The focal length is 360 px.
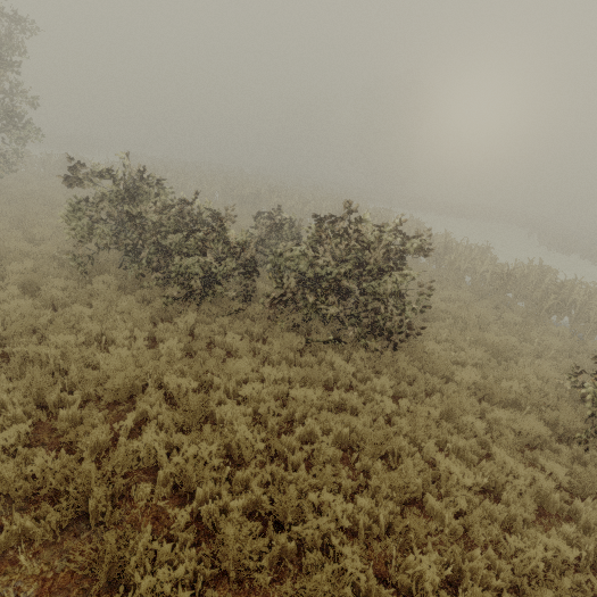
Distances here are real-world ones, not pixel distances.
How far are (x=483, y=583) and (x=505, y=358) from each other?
23.2 feet

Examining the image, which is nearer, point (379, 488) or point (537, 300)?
point (379, 488)

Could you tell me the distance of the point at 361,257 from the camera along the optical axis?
8.77 m

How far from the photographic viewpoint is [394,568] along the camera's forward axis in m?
4.56

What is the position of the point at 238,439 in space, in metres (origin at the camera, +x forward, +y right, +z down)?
(6.18, -1.01, 2.35)

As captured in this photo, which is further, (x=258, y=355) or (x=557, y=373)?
(x=557, y=373)

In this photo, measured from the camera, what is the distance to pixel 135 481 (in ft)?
17.2

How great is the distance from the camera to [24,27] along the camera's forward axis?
14.8 metres

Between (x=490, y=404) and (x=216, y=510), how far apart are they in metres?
6.35

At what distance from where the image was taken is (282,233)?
44.0ft

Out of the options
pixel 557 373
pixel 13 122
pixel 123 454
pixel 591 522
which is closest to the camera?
pixel 123 454

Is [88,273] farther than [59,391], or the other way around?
[88,273]

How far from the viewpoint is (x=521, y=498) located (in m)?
5.76

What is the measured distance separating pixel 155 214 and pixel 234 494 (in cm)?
791

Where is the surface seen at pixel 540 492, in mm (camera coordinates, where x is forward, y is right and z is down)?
(5994, 3898, 3116)

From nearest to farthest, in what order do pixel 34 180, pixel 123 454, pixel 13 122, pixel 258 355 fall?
pixel 123 454, pixel 258 355, pixel 13 122, pixel 34 180

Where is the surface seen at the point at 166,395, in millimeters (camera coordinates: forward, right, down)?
(7046, -2541, 1844)

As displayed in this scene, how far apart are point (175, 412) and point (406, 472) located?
12.8 ft

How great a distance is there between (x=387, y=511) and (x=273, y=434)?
221 centimetres

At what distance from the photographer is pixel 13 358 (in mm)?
6523

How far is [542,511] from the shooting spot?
6.01 meters

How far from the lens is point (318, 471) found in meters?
5.62
